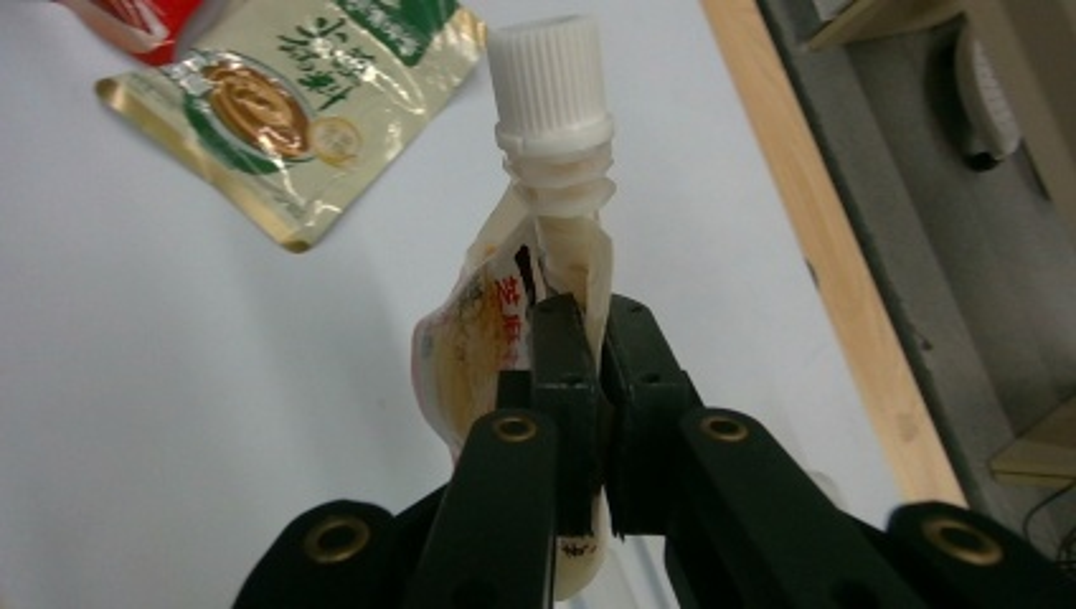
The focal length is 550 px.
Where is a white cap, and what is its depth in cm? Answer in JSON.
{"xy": [554, 123], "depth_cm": 8.6}
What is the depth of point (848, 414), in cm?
40.6
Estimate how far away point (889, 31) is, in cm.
152.0
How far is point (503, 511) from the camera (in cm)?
5.6
